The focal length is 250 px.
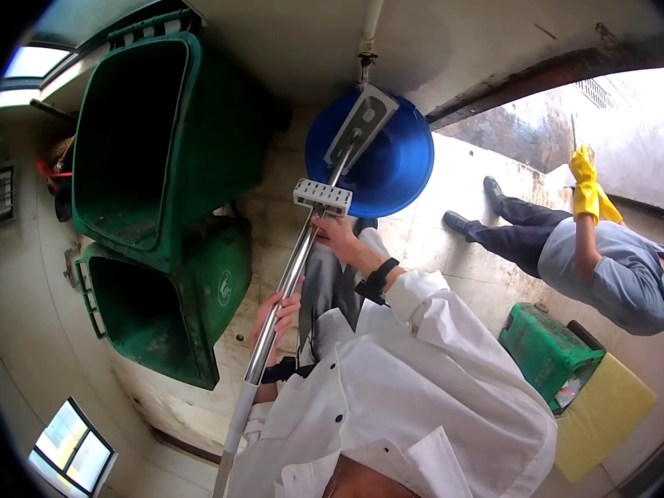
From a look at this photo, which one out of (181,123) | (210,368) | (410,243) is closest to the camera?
(181,123)

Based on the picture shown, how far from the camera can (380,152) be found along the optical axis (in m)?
1.302

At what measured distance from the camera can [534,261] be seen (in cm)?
80.8

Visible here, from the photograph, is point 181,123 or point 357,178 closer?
point 181,123

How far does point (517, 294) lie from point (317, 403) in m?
2.008

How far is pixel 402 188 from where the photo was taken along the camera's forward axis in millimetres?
1074

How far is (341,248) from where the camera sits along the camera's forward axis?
54.3 cm

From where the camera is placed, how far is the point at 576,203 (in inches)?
19.64

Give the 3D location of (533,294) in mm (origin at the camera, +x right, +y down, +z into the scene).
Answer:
(1698, 394, 1630)

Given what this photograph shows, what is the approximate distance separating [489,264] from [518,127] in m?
1.024

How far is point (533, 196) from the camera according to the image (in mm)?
1385

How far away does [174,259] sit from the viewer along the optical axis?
1.902ft

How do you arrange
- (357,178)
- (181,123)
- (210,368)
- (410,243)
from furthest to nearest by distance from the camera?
(410,243) > (357,178) > (210,368) > (181,123)

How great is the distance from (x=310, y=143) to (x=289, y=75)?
1.163 feet

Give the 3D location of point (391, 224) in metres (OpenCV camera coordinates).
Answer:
(0.361, -0.149, 1.524)

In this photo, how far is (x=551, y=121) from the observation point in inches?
48.52

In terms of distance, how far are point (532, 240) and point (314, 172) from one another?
2.994ft

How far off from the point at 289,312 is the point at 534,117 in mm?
2055

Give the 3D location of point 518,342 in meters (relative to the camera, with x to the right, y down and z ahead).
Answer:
(1.350, 0.698, 1.399)

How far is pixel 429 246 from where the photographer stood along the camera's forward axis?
158.1 centimetres

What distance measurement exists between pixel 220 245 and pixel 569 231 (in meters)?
1.432

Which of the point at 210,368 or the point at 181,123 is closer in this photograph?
the point at 181,123
